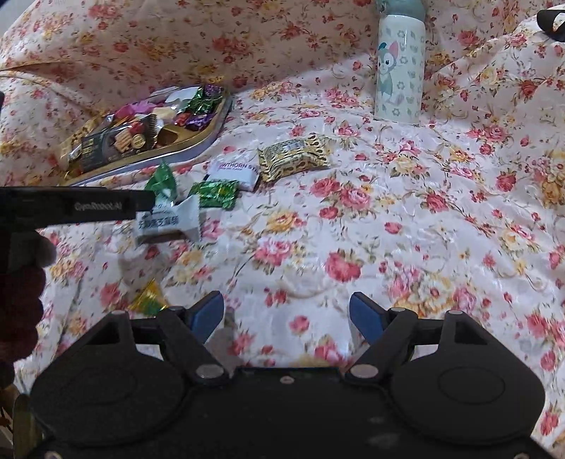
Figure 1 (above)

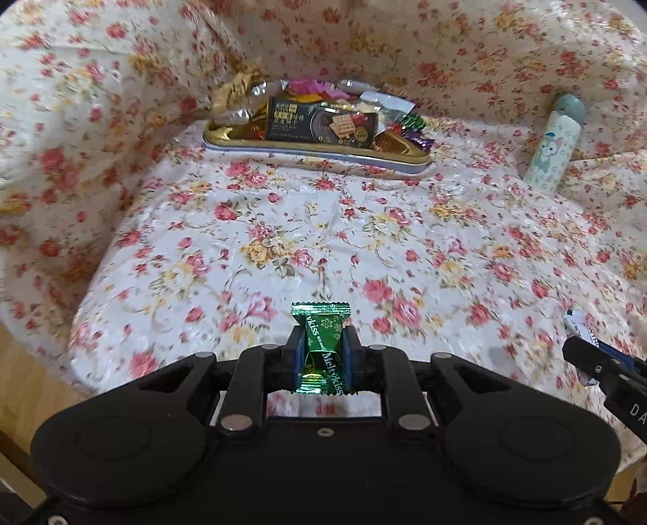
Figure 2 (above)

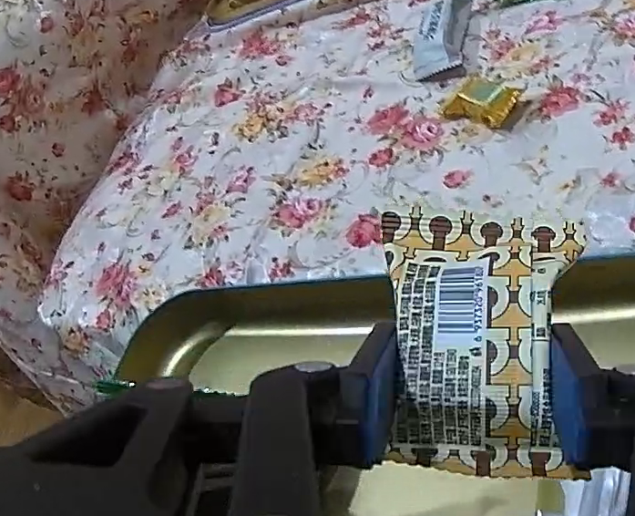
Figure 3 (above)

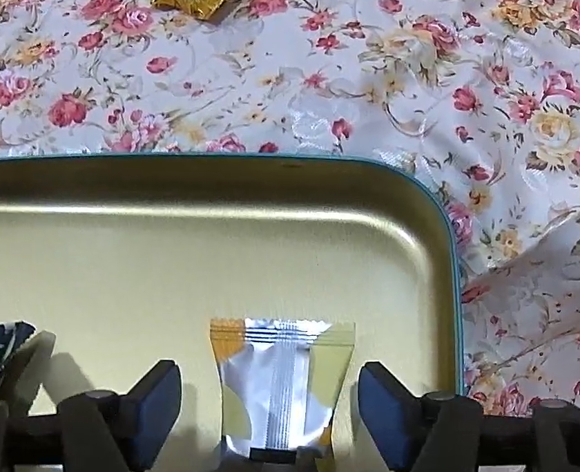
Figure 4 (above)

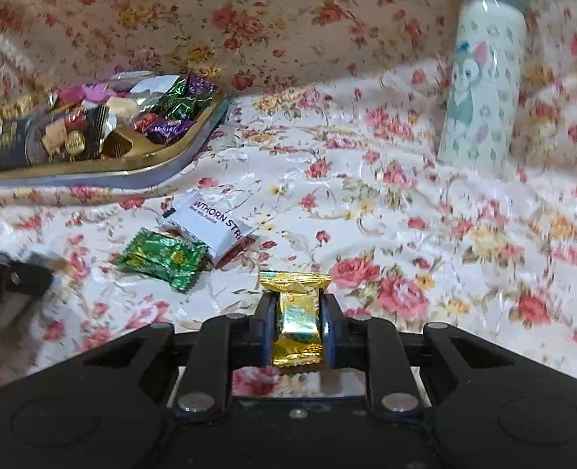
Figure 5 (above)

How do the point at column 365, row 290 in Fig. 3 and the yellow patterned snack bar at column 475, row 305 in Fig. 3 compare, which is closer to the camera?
Going with the yellow patterned snack bar at column 475, row 305 in Fig. 3.
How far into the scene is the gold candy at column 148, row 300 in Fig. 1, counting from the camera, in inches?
7.1 in, roughly.
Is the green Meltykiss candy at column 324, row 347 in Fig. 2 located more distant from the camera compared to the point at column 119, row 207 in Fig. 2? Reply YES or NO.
NO.
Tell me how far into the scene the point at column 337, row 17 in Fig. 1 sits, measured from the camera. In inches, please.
Somewhere near 11.2 in.
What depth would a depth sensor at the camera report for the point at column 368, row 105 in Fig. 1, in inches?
Roughly 14.7 in from the viewpoint.
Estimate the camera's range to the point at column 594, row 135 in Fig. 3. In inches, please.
Depth: 12.7 in.
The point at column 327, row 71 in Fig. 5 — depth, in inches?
Estimated at 14.2 in.
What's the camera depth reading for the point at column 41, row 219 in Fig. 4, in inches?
The camera is 9.5 in from the point at column 41, row 219 in Fig. 4.
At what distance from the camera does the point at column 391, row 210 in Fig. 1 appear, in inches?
8.8 in, roughly.
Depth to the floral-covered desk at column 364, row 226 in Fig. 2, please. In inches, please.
Maybe 12.8 in.
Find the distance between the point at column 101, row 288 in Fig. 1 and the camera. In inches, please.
Around 8.3 in.
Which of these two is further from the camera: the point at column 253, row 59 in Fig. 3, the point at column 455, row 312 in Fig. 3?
It would be the point at column 253, row 59 in Fig. 3.
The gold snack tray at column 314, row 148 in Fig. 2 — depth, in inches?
Roughly 13.8 in.
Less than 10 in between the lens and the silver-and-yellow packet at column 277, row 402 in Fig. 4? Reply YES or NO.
YES.
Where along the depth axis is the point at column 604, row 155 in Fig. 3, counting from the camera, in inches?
Its depth is about 12.2 in.
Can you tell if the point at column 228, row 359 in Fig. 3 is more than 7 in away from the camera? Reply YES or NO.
YES.
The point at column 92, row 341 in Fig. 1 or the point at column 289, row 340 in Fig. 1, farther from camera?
The point at column 289, row 340 in Fig. 1 is further away.
